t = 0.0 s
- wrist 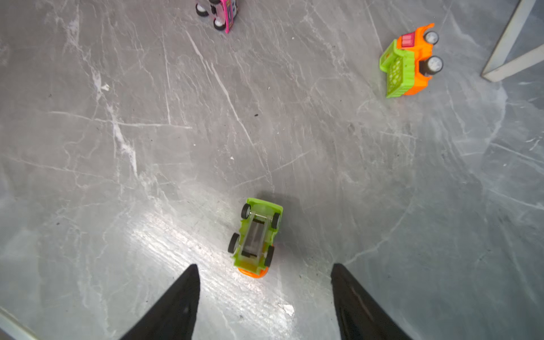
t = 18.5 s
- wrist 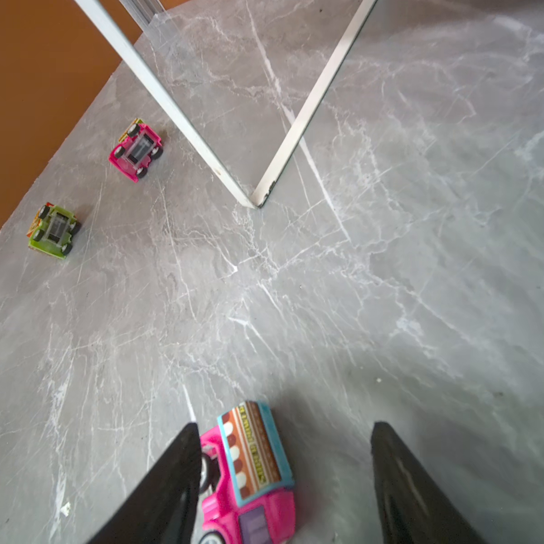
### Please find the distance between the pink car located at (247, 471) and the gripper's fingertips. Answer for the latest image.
Approximately 0.9 in

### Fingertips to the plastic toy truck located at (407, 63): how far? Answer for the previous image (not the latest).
Approximately 7.1 in

